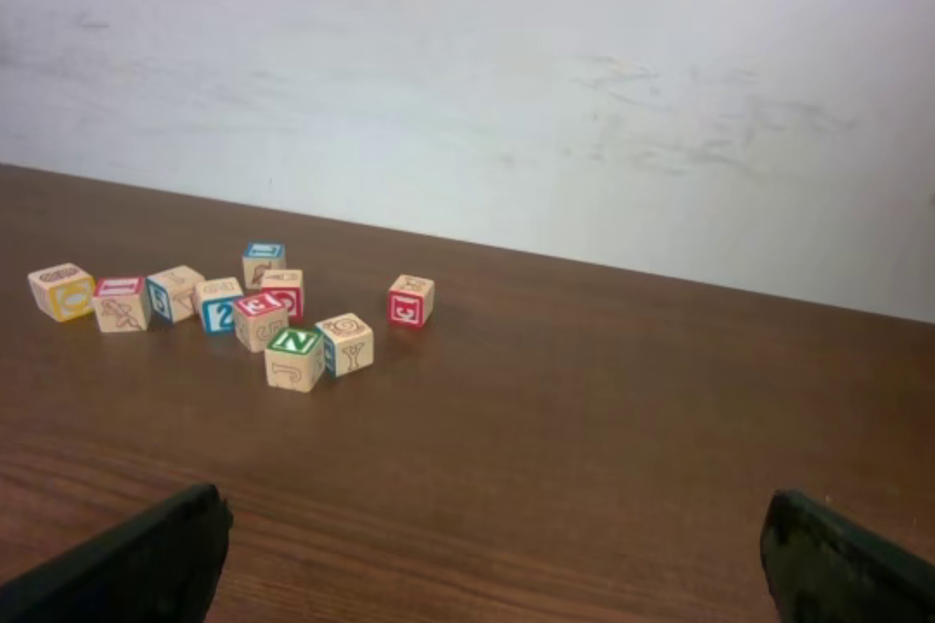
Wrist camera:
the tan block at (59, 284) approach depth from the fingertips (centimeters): 30.2
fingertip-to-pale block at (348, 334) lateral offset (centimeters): 10.2 left
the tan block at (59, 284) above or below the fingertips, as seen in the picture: above
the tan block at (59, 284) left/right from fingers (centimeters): 31.7 left
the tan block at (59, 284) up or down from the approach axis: down
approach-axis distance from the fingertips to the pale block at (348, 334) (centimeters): 27.8
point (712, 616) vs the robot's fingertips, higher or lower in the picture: lower
